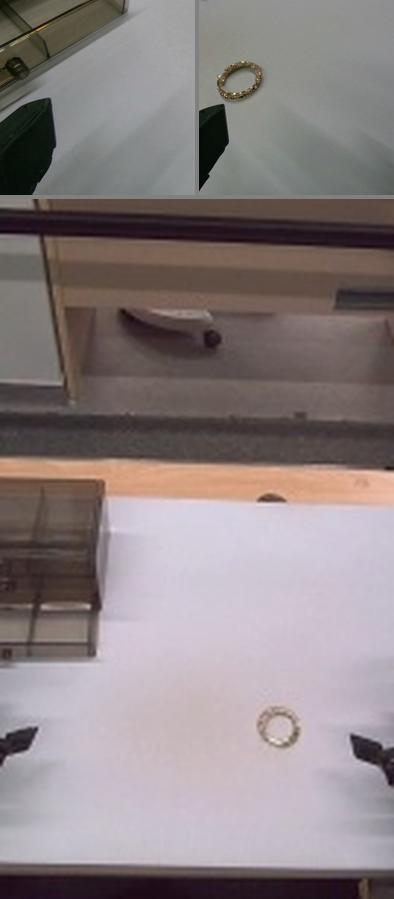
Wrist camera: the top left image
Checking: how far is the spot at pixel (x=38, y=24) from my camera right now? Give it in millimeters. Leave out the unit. 181
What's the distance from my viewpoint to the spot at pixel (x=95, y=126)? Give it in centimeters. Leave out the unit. 13.8
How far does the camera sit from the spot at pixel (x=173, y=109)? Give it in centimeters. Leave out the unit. 14.2
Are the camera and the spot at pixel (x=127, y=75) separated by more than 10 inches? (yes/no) No
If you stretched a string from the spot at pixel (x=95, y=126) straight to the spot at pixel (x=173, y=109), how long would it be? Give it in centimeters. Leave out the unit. 5.3
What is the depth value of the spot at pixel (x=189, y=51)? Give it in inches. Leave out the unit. 6.6
